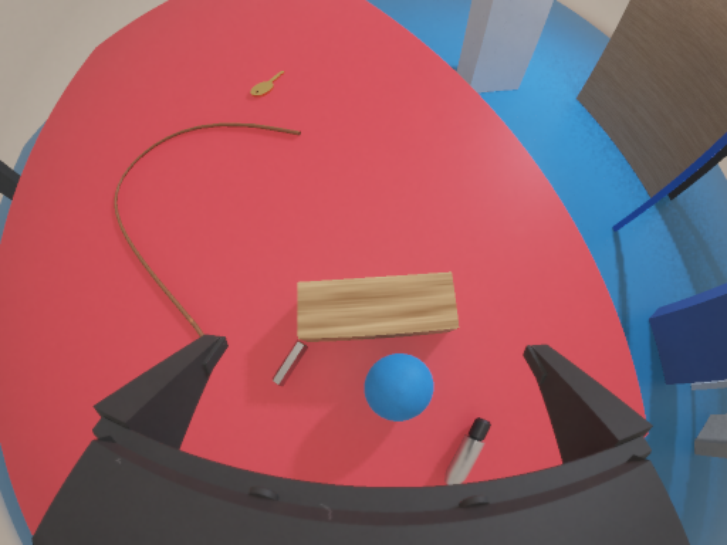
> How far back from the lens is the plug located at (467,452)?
14.3 cm
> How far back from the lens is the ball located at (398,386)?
13.5 cm
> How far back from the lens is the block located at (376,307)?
16.2 cm
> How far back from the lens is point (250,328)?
18.6 cm
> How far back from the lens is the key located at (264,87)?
26.3 cm
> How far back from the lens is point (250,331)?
18.6 cm
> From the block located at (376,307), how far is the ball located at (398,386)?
4.7 cm
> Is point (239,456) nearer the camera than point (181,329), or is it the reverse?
Point (239,456)
